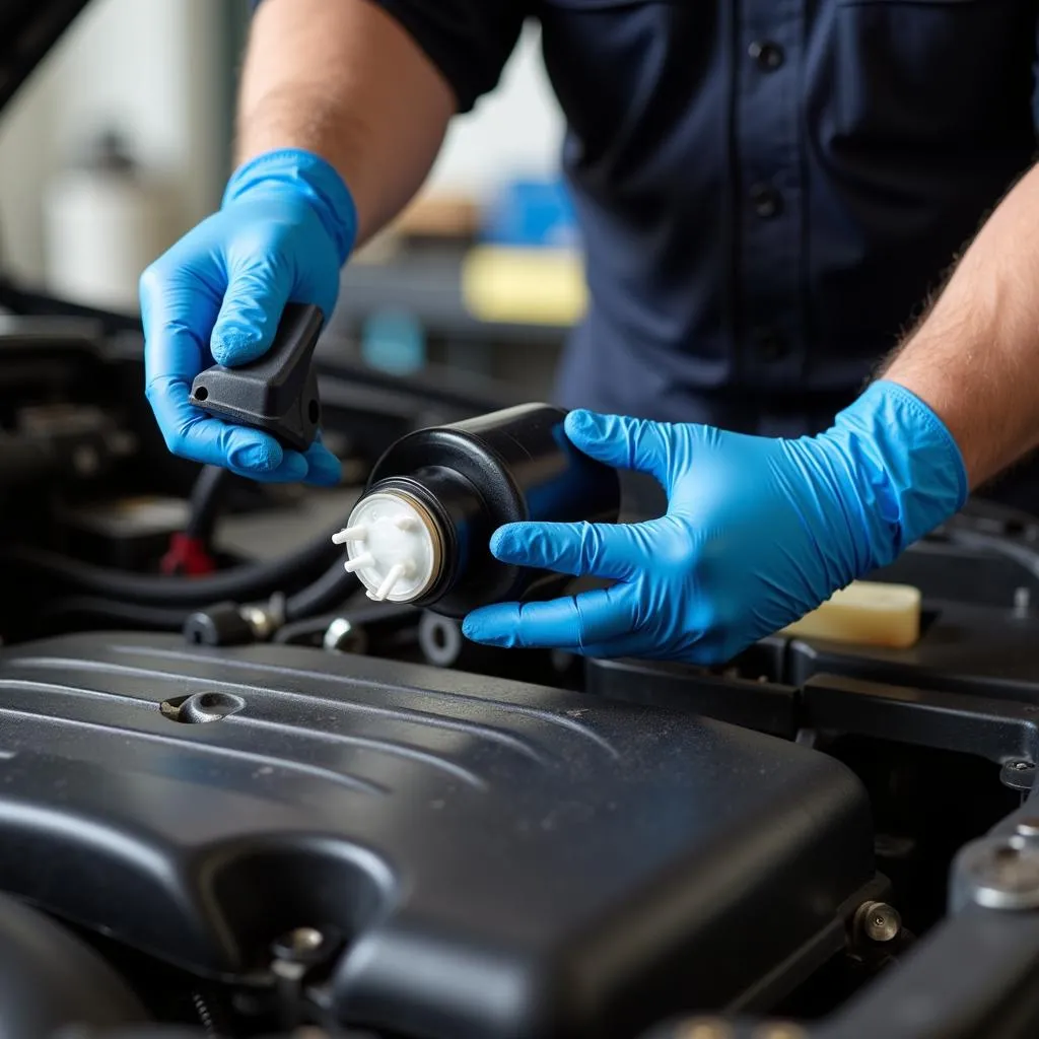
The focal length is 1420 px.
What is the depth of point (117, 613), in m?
1.026
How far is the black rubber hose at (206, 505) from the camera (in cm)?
101.0
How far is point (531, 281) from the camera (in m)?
3.432
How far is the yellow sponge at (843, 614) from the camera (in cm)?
82.4
